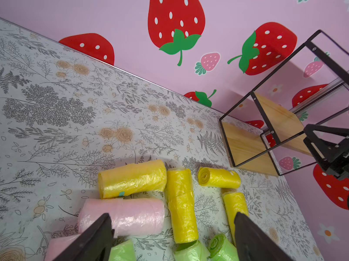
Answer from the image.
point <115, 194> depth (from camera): 25.9 cm
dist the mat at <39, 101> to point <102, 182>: 22.7 cm
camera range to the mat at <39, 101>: 31.9 cm
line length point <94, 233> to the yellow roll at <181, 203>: 25.4 cm
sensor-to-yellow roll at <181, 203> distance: 29.7 cm
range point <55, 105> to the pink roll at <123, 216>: 27.5 cm
